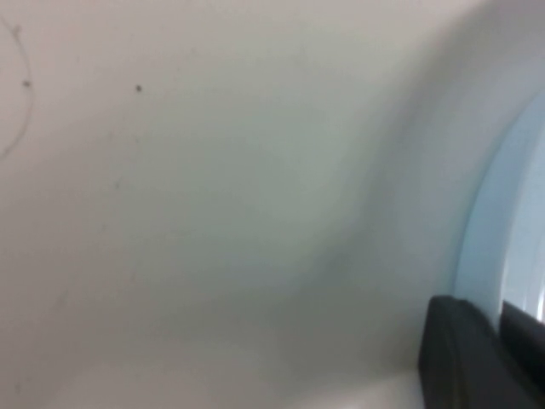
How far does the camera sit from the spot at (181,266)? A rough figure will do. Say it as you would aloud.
Ninety-three millimetres.

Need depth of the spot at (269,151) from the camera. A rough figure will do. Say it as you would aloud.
One hundred three millimetres.

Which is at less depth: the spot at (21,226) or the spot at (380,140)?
The spot at (21,226).

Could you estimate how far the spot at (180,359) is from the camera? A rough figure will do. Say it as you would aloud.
Ninety-two millimetres.

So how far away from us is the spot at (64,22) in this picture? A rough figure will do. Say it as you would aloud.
Eighty-seven millimetres.

